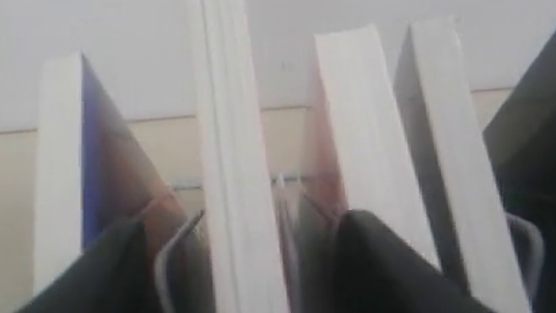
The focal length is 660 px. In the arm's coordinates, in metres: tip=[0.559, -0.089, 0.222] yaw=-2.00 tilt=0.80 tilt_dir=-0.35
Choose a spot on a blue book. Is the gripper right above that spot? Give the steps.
Blue book: at (103, 159)
Going straight down, the gripper lands at: (257, 311)
Offset right in the picture ~ -0.043 m
Offset up in the picture ~ 0.046 m
Picture right, in the arm's axes = (cos(yaw), sin(yaw)) = (cos(-2.00), sin(-2.00)) = (-0.416, -0.909)
Picture up, in the arm's axes = (-sin(yaw), cos(yaw)) = (0.909, -0.416)
Move = offset right * picture right + offset up * picture up = -0.043 * (-0.416, -0.909) + 0.046 * (0.909, -0.416) = (0.060, 0.020) m
Goal = tip + move = (0.559, -0.089) + (0.060, 0.020) = (0.619, -0.069) m
Distance to move = sqrt(0.060**2 + 0.020**2) = 0.063 m
Lined up (within 0.02 m)? 0.063 >= 0.02, so no
